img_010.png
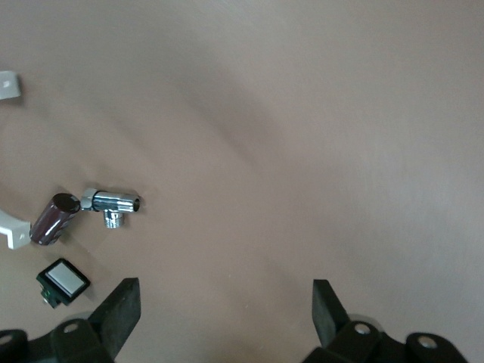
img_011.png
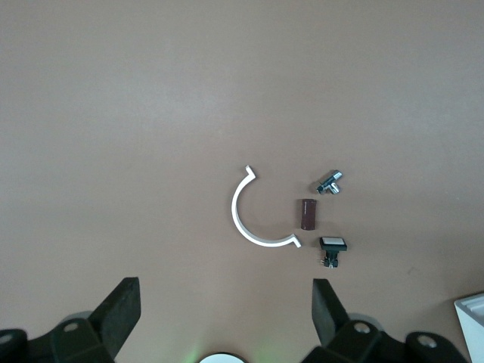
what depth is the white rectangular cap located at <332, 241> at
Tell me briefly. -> 609 millimeters from the camera.
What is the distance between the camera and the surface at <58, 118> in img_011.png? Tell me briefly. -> 636 millimeters from the camera.
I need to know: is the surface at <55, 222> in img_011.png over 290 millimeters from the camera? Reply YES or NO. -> YES
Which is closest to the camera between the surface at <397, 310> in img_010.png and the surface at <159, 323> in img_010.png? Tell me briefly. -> Pretty sure it's the surface at <397, 310> in img_010.png.
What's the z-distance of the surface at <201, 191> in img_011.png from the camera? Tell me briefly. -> Depth: 634 millimeters.
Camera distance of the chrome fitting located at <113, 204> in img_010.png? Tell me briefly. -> Approximately 306 millimeters.
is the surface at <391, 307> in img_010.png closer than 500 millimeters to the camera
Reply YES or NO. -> YES
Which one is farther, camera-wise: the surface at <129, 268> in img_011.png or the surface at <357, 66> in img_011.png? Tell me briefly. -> Looks like the surface at <129, 268> in img_011.png.
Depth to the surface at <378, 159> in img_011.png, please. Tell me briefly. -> Close to 594 millimeters.
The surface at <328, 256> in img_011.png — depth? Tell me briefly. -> The surface at <328, 256> in img_011.png sits about 616 millimeters away.
